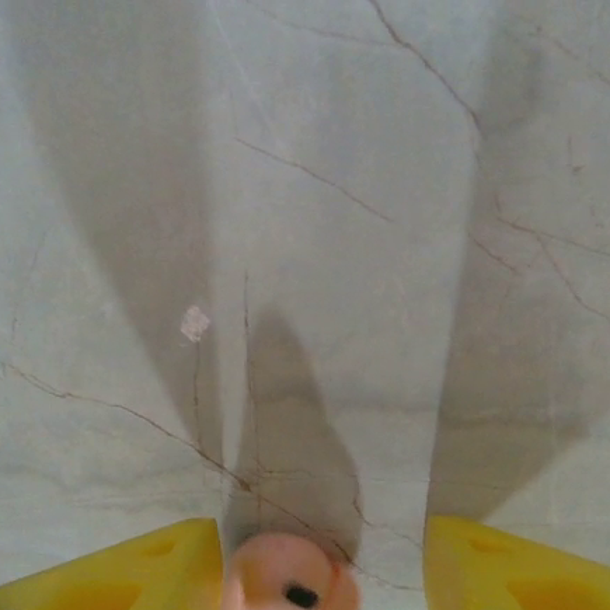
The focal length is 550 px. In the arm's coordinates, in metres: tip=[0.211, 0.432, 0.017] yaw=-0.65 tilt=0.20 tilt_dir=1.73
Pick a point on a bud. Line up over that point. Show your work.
Bud: at (288, 591)
Going straight down, the gripper lands at: (320, 546)
Error right in the image ≈ -0.004 m
Error up in the image ≈ -0.006 m
Image right, in the arm's axes = (cos(yaw), sin(yaw)) = (cos(-0.65), sin(-0.65)) = (0.796, -0.605)
Image up, in the arm's axes = (-sin(yaw), cos(yaw)) = (0.605, 0.796)
Move = error right × image right + error up × image up = -0.004 × (0.796, -0.605) + (-0.006) × (0.605, 0.796) = (-0.007, -0.002) m
Target = tip + move = (0.211, 0.432) + (-0.007, -0.002) = (0.204, 0.430) m
Distance to move = √((-0.007)² + (-0.002)²) = 0.007 m
Already lined up (within 0.02 m)? 0.007 < 0.02, so yes
